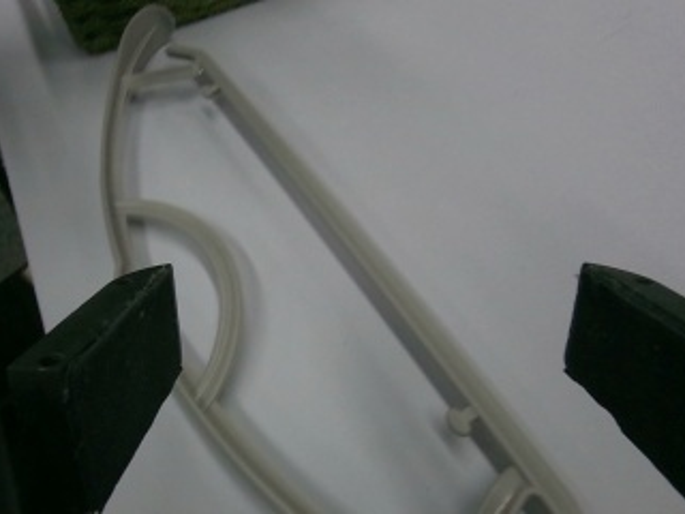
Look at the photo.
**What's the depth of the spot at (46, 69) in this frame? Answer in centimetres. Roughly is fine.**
~32 centimetres

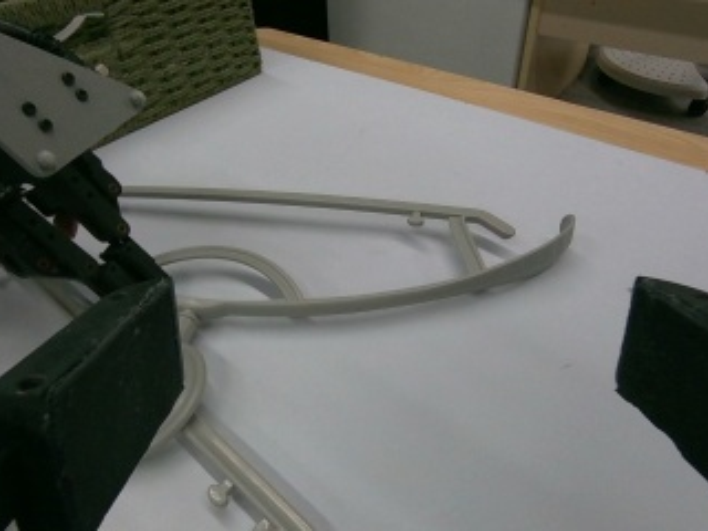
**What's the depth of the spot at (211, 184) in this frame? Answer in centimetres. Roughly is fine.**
~37 centimetres

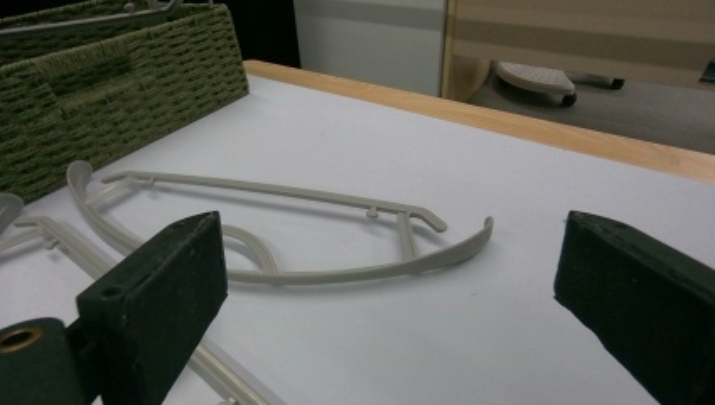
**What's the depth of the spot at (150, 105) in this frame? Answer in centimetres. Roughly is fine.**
~43 centimetres

